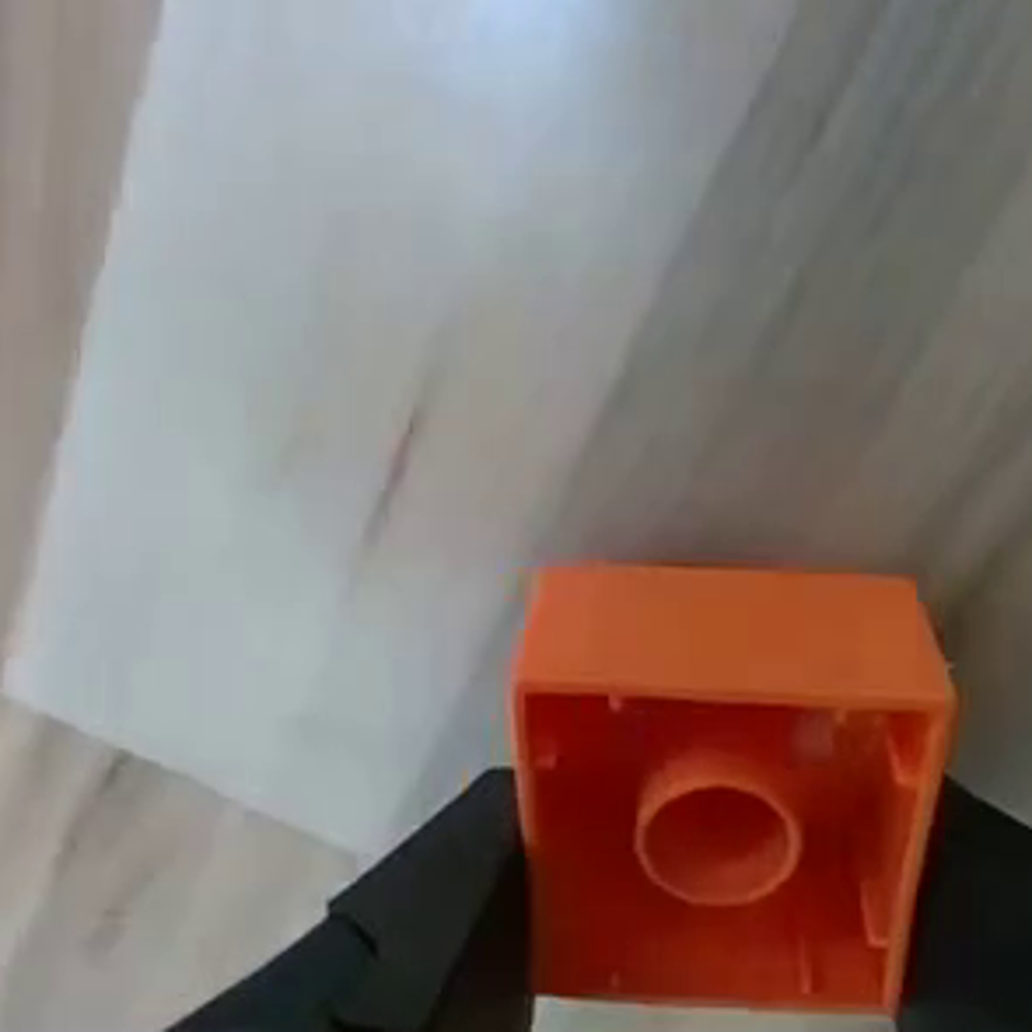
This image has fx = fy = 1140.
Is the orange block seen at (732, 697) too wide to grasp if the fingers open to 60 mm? No
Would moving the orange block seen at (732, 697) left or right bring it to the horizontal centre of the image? left
